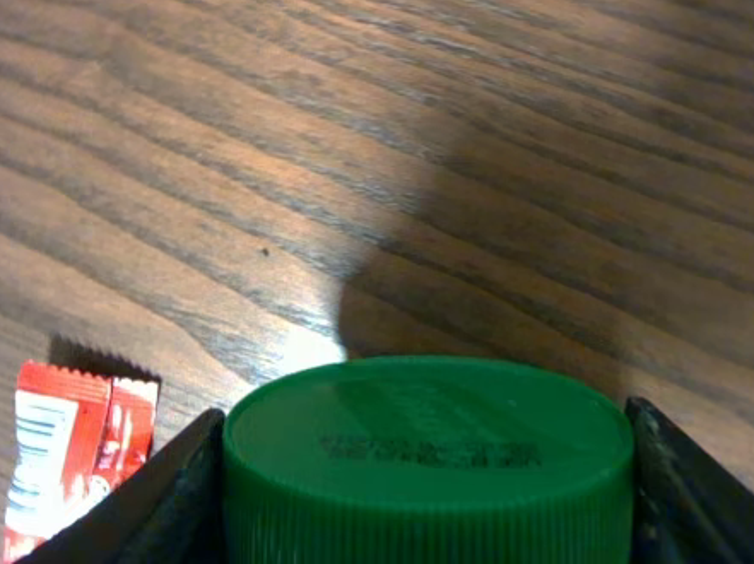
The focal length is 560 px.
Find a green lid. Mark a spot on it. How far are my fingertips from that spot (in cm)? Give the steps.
Where the fingertips would meet: at (414, 457), depth ~ 9.5 cm
Green lid: at (411, 460), depth ~ 7.9 cm
Forward = object depth - fingertip depth = 7.9 - 9.5 = -1.6 cm
Right of the fingertips ~ 0.0 cm
Down from the fingertips ~ -0.5 cm
Total distance = sqrt(forward**2 + right**2 + down**2) = sqrt((-1.6)**2 + 0.0**2 + (-0.5)**2) = 1.7 cm
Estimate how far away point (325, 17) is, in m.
0.13
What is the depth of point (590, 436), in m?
0.09
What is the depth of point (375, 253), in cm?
12.8
